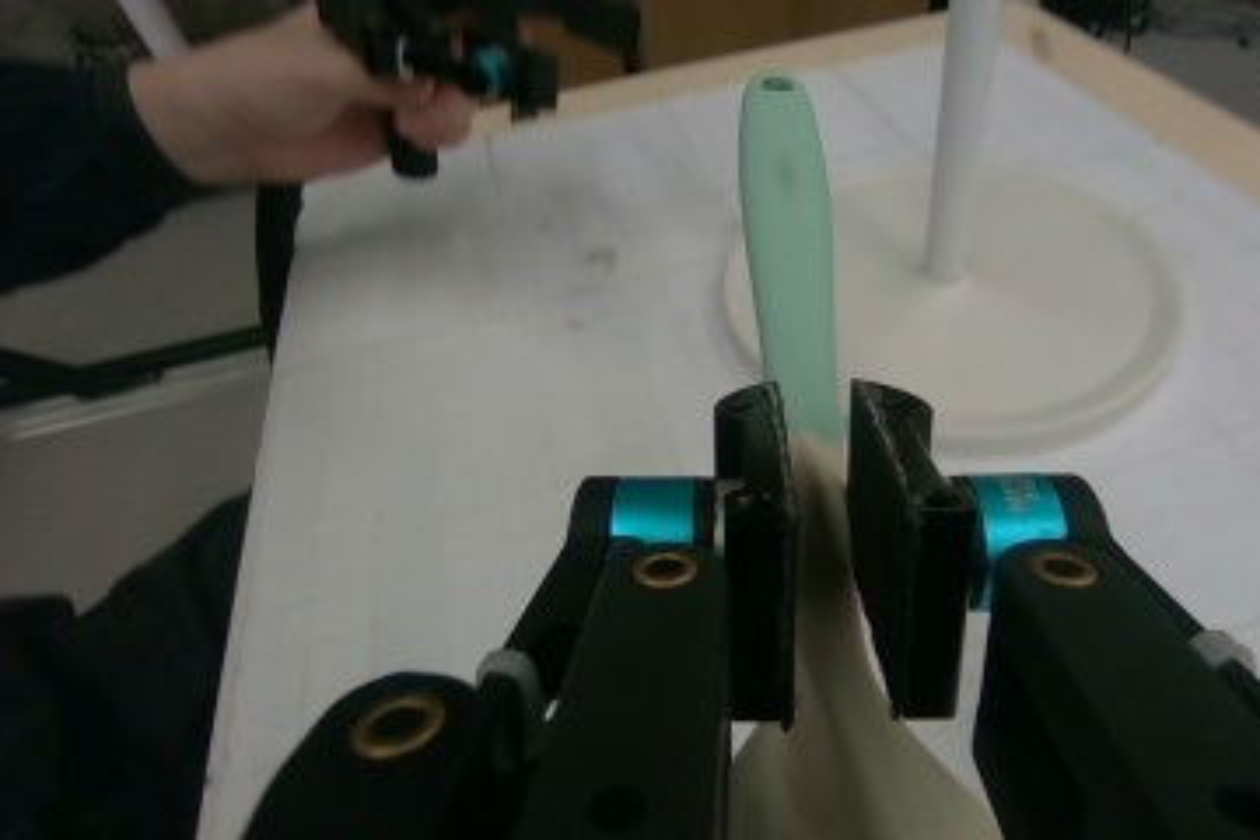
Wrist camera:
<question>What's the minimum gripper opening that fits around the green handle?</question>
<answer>0.6 inches</answer>
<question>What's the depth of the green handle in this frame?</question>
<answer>6.3 inches</answer>
